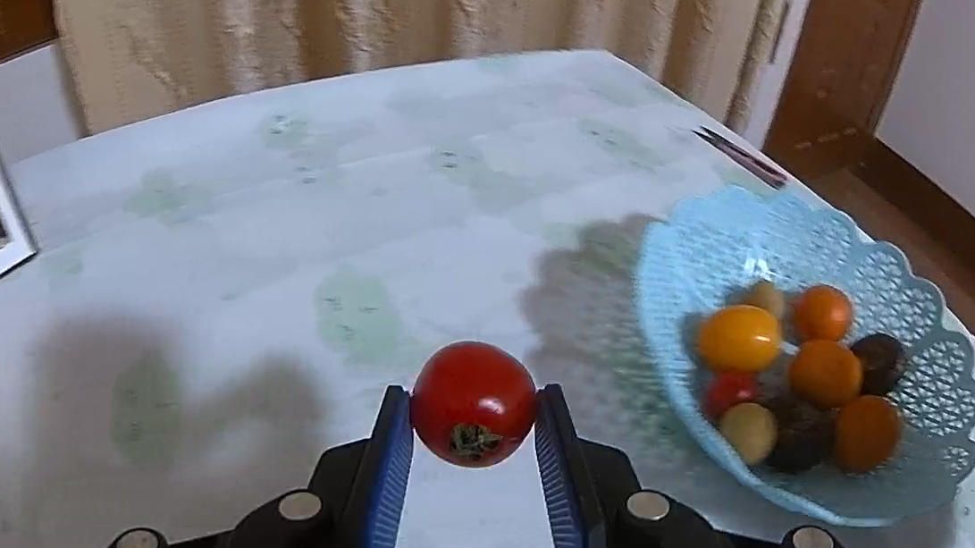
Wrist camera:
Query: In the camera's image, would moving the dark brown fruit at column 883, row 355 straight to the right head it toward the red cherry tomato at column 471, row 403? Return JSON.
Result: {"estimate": "no"}
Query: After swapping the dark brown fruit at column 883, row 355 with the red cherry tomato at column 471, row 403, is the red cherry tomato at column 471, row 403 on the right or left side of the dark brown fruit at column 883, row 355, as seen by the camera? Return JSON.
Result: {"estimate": "right"}
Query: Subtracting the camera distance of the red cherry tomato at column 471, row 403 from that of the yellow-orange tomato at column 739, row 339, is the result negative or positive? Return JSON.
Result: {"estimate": "positive"}
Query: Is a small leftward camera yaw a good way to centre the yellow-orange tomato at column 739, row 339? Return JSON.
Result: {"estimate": "no"}
